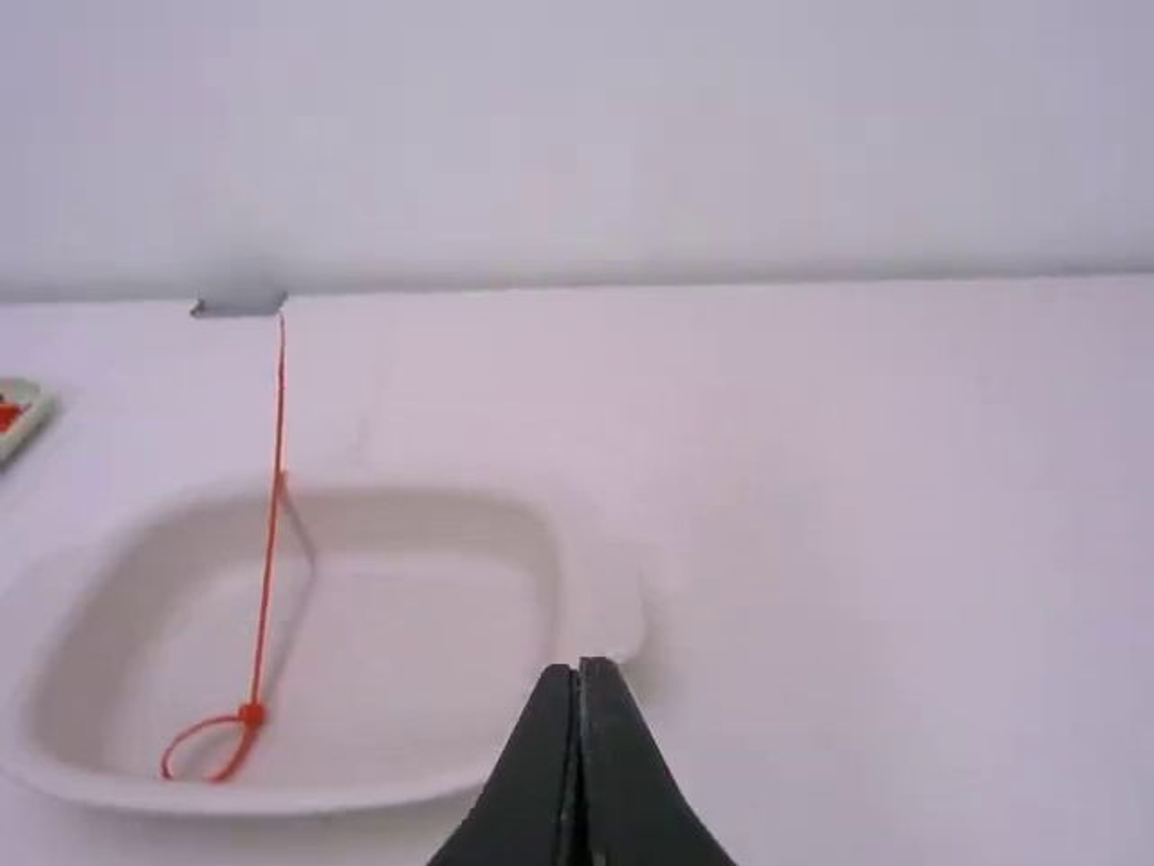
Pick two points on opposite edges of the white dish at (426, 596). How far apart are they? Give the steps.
Physical size: about 21.7 cm
Edges: (24, 644), (639, 644)
Size in the image = 639 - 24 = 615 px
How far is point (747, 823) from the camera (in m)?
0.233
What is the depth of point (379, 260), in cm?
54.6
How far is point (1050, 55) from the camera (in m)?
0.471
